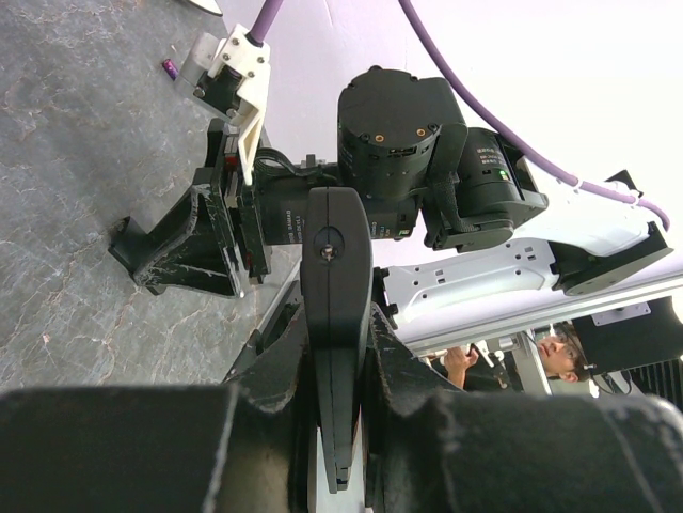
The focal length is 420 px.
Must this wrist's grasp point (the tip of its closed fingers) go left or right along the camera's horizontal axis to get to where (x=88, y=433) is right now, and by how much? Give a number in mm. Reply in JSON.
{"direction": "left", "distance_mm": 18}

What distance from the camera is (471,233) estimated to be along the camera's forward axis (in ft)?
0.91

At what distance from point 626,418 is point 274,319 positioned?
1.683 ft

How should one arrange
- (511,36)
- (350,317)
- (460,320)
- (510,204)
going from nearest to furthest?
1. (350,317)
2. (510,204)
3. (511,36)
4. (460,320)

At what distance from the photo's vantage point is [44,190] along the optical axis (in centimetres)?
25.8

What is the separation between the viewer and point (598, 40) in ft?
2.24

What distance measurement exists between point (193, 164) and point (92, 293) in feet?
0.71

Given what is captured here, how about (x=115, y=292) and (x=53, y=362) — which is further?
(x=115, y=292)

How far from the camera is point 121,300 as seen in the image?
29.4cm

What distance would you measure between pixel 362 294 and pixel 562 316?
2.927 ft

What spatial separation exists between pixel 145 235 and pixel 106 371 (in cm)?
11.4

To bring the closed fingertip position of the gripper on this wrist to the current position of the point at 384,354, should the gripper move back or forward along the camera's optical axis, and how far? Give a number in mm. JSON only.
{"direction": "back", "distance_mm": 52}

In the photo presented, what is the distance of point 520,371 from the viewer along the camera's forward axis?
111.6 cm

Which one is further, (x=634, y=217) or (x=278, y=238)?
(x=634, y=217)

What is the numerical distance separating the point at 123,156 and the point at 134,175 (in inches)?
0.68

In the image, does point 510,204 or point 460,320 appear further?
point 460,320

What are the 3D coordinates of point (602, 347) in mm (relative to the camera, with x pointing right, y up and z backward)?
(579, -206, -944)

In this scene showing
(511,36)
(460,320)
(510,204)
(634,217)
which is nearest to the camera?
(510,204)

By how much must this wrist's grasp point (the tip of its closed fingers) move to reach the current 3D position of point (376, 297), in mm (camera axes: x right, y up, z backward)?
(35, -28, -347)

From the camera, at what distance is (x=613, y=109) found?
71.7 cm

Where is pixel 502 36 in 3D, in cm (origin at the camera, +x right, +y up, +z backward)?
(25.6, 36.7, -69.1)

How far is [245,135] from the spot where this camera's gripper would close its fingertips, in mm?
139

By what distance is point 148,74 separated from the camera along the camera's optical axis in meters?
0.41

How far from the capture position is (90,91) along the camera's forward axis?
324 mm

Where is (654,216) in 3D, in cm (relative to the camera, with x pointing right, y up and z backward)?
(29.7, 4.0, -40.1)

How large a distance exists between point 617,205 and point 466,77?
432 mm

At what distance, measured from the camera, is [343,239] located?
82 millimetres
